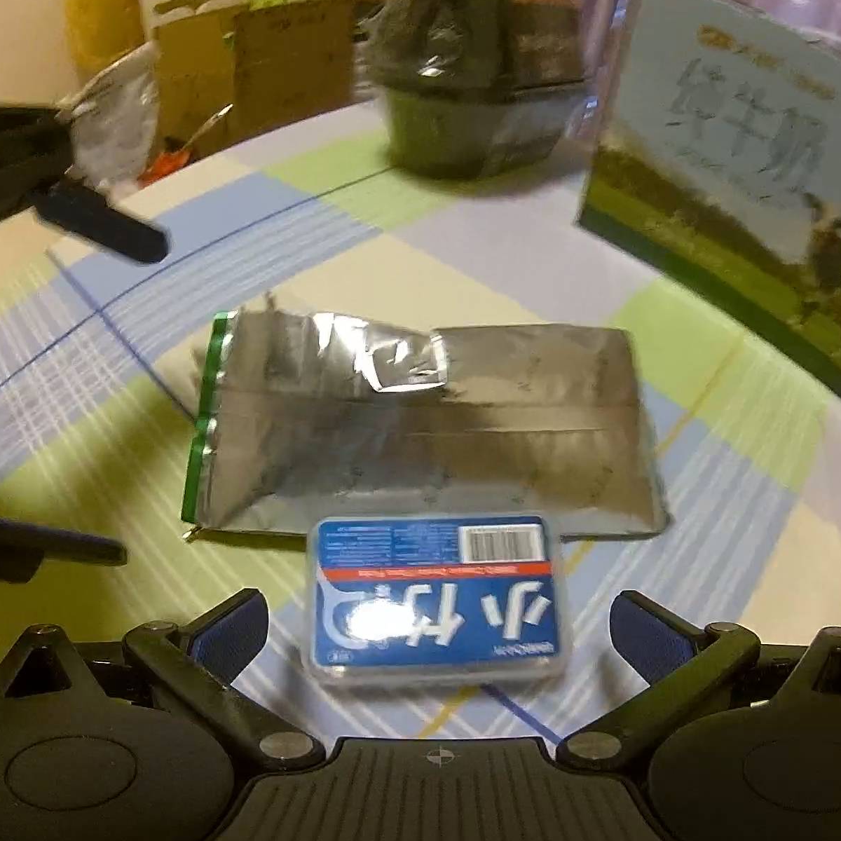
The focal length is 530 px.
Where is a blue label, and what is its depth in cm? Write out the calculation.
Pixel: (407, 592)
Edges: (315, 594), (554, 589)
Size in the image = √((554 − 315)² + (594 − 589)²) = 239 px
Real size ≈ 7.4 cm
Depth = focal length × real size ÷ size in the image = 530 × 7.4 ÷ 239 = 16.4 cm
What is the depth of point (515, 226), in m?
0.332
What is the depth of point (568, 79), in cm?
31.7
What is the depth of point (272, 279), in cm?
27.7
